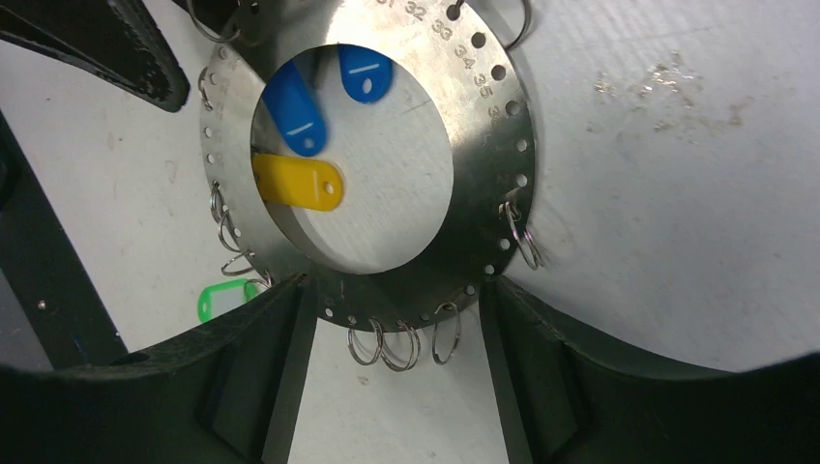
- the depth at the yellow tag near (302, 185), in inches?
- 7.0 in.
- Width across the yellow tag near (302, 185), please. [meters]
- Maybe 0.021 m.
